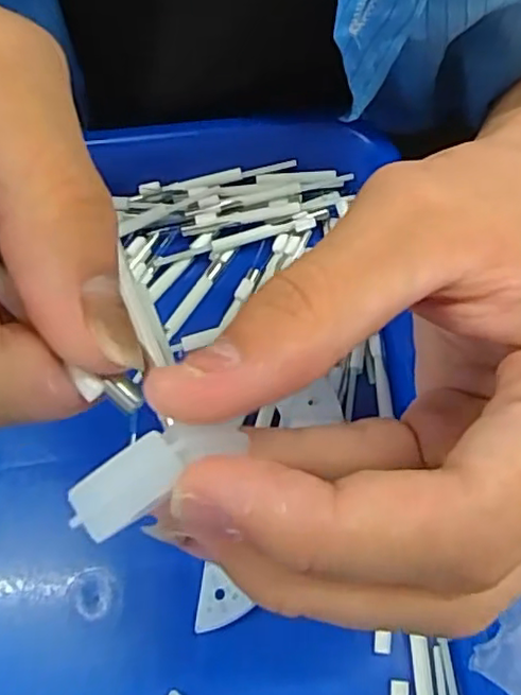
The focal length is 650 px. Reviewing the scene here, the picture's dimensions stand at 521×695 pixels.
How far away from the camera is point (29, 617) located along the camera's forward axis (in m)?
0.216

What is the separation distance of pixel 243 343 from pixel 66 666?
146 mm

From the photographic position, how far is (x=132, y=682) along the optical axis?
20.4 cm

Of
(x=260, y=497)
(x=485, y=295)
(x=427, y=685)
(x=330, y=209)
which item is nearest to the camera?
(x=260, y=497)

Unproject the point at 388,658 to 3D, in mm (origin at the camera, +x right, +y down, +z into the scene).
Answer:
(39, 91, 203)

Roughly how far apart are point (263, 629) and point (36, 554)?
0.076 m

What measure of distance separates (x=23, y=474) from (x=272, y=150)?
0.498 ft

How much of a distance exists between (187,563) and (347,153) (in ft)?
0.531

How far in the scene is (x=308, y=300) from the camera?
0.113 metres

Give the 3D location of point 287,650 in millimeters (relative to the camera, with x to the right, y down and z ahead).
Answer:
(9, 90, 207)

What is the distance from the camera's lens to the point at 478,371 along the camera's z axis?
16.0 centimetres

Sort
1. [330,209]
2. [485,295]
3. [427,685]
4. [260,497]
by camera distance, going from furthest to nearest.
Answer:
[330,209]
[427,685]
[485,295]
[260,497]

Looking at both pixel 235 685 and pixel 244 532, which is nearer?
pixel 244 532

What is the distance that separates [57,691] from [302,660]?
7.1cm

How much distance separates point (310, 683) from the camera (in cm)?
20.3

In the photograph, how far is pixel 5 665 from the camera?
21.0cm

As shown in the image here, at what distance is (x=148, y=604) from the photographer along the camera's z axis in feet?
0.701

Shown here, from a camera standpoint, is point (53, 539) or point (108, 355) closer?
point (108, 355)

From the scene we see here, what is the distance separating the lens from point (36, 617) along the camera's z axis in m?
0.215

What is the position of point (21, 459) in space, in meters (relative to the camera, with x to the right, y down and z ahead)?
(-0.080, 0.037, 0.234)

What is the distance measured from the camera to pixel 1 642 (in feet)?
0.699

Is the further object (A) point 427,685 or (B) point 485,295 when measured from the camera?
(A) point 427,685

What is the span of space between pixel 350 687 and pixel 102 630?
0.076m
